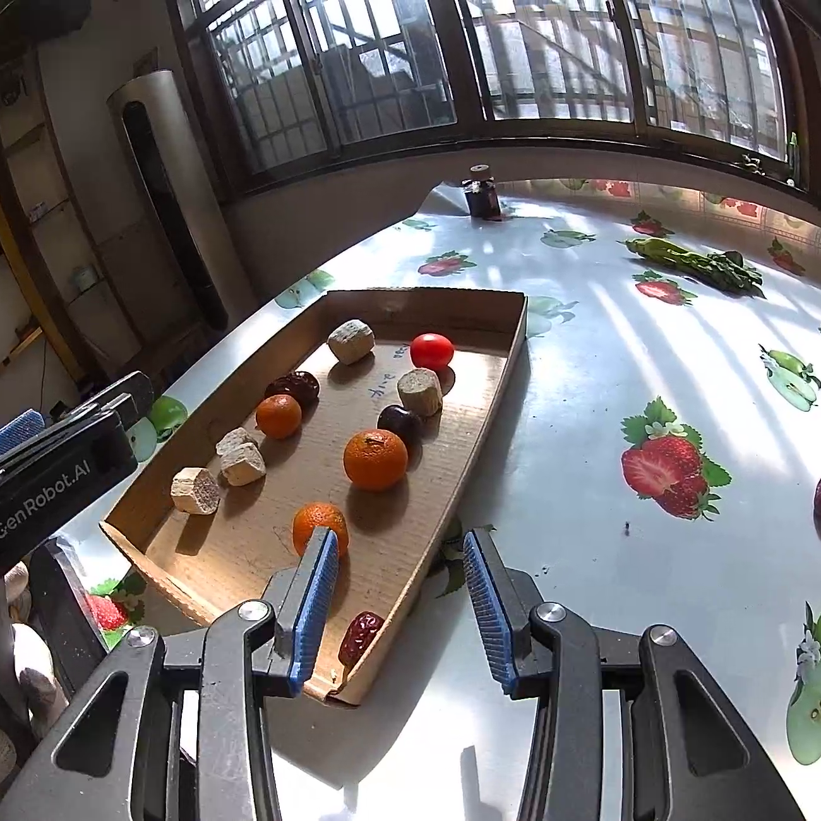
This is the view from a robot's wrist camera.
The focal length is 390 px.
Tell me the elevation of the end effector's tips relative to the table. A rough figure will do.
6 centimeters

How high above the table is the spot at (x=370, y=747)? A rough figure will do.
0 centimeters

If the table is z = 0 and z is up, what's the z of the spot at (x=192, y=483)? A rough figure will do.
3 centimeters

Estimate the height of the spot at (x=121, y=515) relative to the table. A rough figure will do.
3 centimeters

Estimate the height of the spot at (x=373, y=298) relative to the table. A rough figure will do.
3 centimeters

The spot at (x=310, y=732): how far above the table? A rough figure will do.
0 centimeters

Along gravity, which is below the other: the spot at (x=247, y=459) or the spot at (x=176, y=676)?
the spot at (x=247, y=459)

